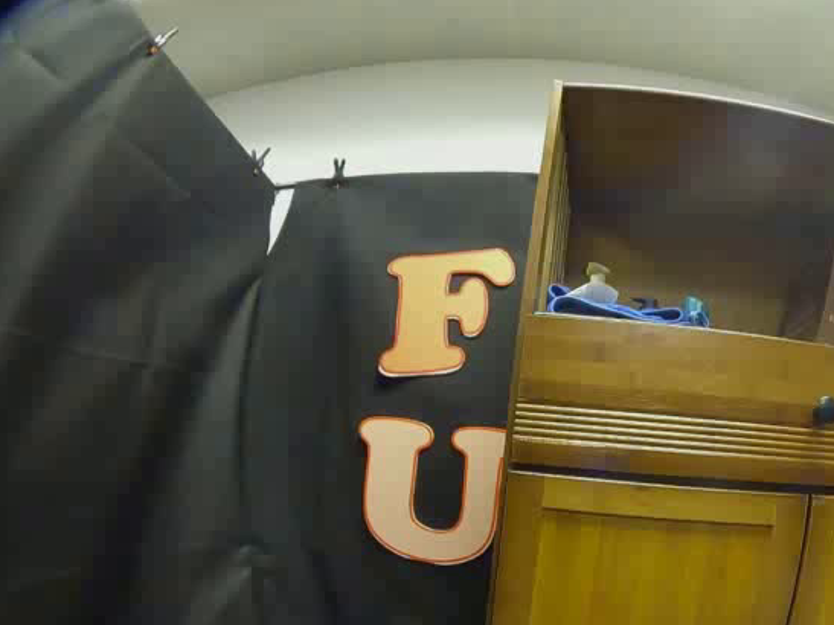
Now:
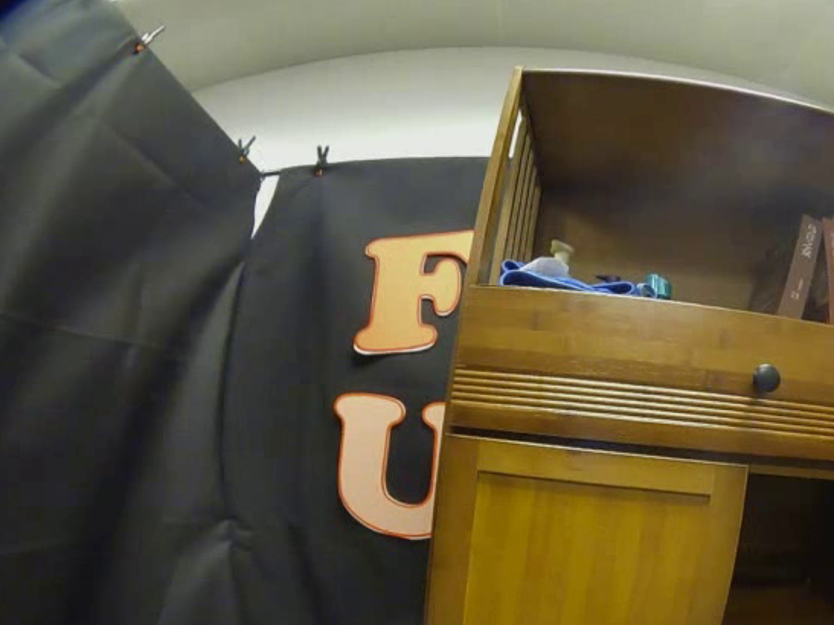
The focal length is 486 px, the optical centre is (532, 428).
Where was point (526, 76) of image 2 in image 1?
[566, 92]
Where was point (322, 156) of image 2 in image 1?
[339, 169]
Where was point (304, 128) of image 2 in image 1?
[318, 140]
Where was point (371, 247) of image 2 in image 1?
[393, 265]
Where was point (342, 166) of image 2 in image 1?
[359, 180]
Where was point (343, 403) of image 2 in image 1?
[368, 426]
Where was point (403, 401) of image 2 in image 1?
[431, 425]
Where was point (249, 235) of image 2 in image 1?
[265, 251]
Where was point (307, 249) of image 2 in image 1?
[326, 266]
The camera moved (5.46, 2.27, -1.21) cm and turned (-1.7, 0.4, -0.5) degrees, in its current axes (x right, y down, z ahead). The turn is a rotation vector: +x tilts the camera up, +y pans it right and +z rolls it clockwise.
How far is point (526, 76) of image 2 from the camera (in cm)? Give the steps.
Match in image 1: (566, 92)
Lens distortion: too large to triangulate
Estimated depth ≈ 54.7 cm
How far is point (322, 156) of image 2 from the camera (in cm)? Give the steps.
Match in image 1: (339, 169)
Lens distortion: too large to triangulate
Estimated depth ≈ 105.3 cm
